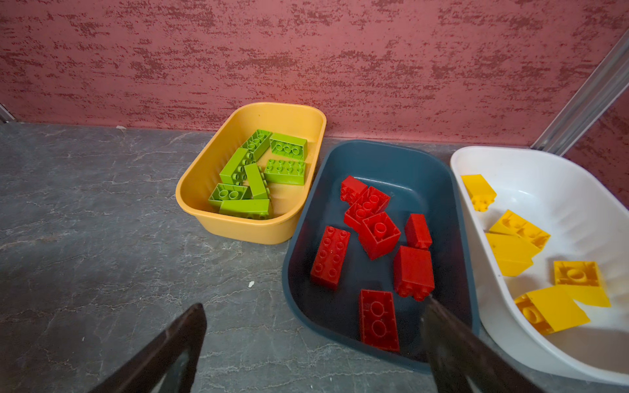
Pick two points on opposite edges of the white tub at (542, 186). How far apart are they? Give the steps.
True size ≈ 25.2 cm
Opposite edges: (539, 151), (539, 370)
Apparent size = 370 - 151 = 219 px
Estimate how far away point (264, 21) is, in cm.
34.2
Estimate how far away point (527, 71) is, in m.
0.357
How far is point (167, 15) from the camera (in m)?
0.350
